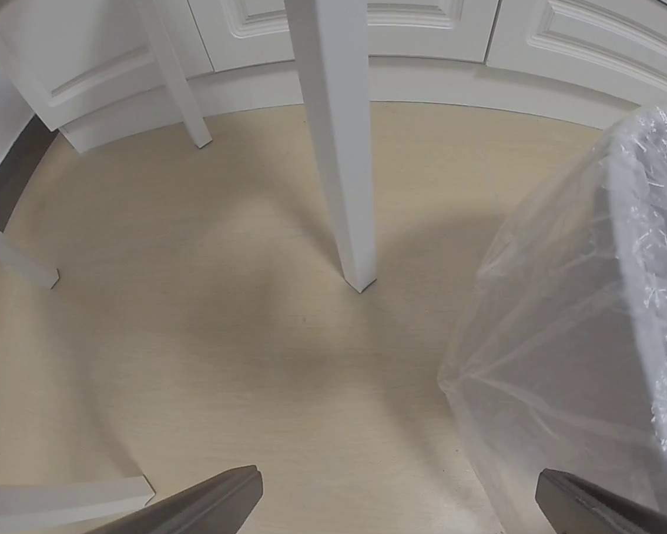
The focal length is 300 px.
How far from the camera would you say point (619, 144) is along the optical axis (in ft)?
0.247

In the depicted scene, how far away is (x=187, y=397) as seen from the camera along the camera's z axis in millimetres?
297

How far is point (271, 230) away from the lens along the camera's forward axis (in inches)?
15.07

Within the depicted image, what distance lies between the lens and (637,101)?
335mm

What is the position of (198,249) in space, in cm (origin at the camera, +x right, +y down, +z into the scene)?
(-17.3, -2.6, 38.8)

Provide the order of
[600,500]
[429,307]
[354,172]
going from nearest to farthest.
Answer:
1. [600,500]
2. [354,172]
3. [429,307]

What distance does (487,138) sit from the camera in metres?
0.422

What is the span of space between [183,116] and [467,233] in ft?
1.430

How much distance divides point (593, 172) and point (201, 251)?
1.305ft

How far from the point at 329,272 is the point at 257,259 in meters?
0.091

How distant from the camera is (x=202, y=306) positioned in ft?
1.137

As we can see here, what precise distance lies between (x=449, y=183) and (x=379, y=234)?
0.125 meters

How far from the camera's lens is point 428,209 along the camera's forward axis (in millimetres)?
368

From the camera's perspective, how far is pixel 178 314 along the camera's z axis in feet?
1.137

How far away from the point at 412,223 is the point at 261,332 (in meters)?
0.213

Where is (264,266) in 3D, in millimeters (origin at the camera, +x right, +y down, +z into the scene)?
(-81, -2, 359)

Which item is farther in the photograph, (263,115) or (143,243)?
(263,115)

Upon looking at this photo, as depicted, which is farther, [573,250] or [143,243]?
[143,243]

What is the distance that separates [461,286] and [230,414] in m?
0.279

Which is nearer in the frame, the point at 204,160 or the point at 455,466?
the point at 455,466

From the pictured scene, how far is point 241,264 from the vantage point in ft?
1.199

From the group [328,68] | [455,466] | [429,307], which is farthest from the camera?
[429,307]

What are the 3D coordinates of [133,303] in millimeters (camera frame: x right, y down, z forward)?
(-260, 37, 367)
